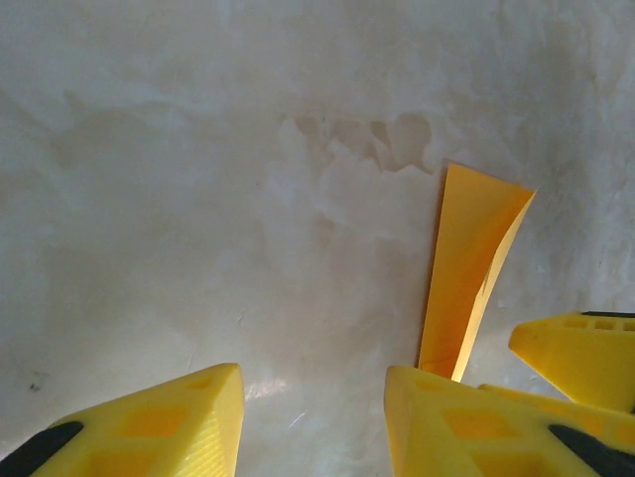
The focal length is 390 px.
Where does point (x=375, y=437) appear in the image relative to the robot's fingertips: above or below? below
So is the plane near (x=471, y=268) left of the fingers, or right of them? right
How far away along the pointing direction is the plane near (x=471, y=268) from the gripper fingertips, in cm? 11.3 centimeters
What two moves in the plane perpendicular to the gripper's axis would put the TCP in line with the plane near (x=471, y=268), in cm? 8.5 centimeters to the right, 3.3 centimeters down
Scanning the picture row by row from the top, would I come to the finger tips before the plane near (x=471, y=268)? no
